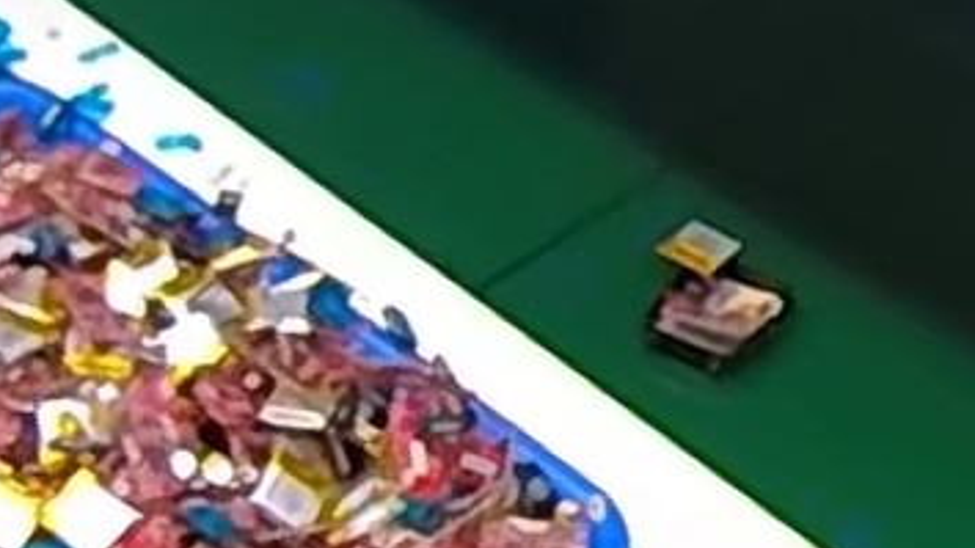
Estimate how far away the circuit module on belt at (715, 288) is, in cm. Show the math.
Edge pixels: (656, 245), (753, 350)
Actual size ≈ 4.7 cm
Size in pixels = sqrt((753 - 656)^2 + (350 - 245)^2) = 143 px
Focal length ≈ 2050 px
Distance = focal length * actual size / size in pixels = 2050 * 4.7 / 143 = 67.4 cm
